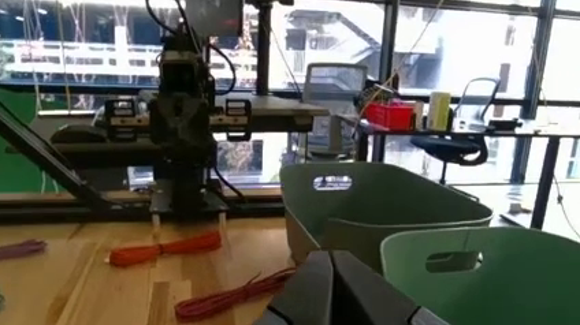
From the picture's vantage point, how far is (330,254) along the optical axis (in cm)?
10.2

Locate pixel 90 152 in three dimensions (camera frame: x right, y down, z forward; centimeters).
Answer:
(-45.0, -2.2, 100.4)

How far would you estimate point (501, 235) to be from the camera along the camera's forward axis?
1.315ft

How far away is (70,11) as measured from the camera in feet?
10.971

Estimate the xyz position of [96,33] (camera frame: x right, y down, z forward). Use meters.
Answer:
(-1.462, -0.972, 3.406)

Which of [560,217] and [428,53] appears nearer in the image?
[560,217]

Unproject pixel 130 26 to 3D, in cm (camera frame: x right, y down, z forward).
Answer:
(-121.4, -103.3, 344.2)

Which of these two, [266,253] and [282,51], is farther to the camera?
[282,51]

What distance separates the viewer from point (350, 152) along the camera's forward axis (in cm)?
291.2

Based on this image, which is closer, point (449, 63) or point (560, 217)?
point (560, 217)

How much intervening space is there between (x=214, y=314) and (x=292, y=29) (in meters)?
3.465

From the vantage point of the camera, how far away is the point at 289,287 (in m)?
0.081

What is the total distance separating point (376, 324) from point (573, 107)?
5182 mm

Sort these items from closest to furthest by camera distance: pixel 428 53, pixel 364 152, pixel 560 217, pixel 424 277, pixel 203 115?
1. pixel 424 277
2. pixel 203 115
3. pixel 364 152
4. pixel 560 217
5. pixel 428 53

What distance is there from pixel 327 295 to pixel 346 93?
3154mm

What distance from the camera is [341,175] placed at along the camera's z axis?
0.665 meters

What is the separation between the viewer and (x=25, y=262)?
21.62 inches

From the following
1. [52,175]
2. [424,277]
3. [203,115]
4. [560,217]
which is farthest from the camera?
[560,217]

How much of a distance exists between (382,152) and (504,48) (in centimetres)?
210.1

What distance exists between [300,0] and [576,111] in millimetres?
2977

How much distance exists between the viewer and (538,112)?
4.315 m

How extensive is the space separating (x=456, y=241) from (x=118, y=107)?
43.0 centimetres

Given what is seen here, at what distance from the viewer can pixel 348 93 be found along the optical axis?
124.52 inches
